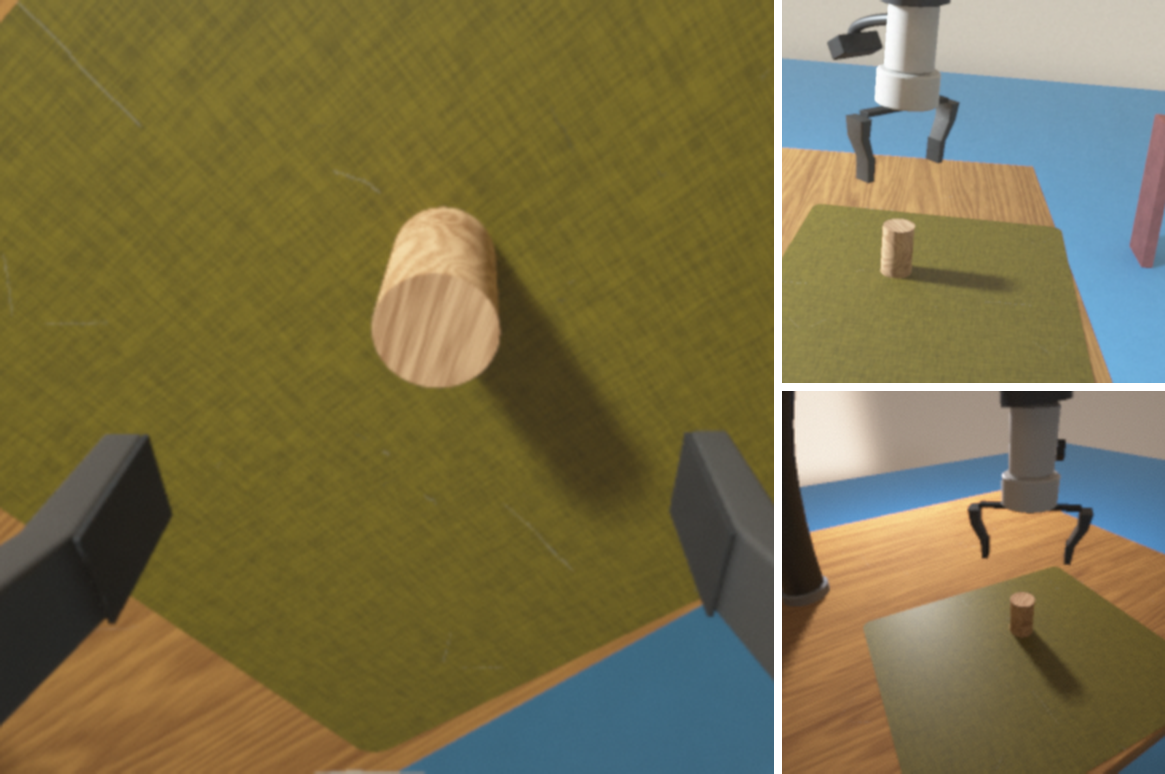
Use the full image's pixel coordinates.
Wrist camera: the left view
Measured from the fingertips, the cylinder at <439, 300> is 7.0 cm away.
